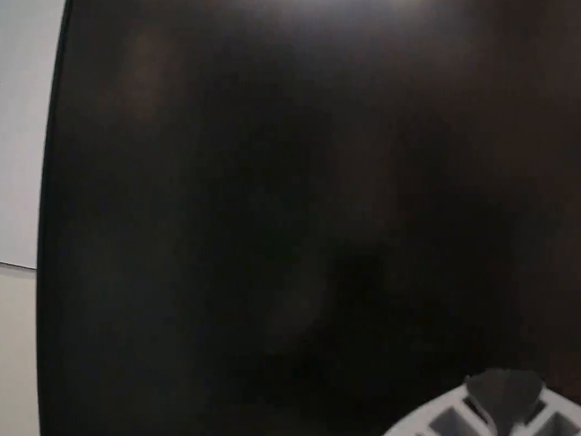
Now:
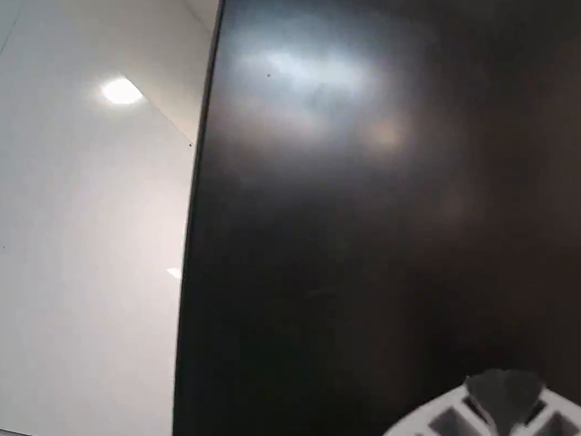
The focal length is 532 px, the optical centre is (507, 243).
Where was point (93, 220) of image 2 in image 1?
hidden
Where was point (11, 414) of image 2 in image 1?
[17, 245]
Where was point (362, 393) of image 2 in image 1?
[228, 188]
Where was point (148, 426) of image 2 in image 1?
hidden
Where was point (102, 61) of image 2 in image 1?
out of view
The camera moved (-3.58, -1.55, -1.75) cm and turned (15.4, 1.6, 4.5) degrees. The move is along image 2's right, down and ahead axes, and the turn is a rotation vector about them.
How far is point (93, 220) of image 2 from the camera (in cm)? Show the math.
Same point in image 1: hidden, so can't triangulate
Depth ≈ 147.2 cm
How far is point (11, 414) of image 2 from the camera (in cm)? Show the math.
Same point in image 1: (17, 245)
Lens distortion: too large to triangulate
Depth ≈ 105.6 cm
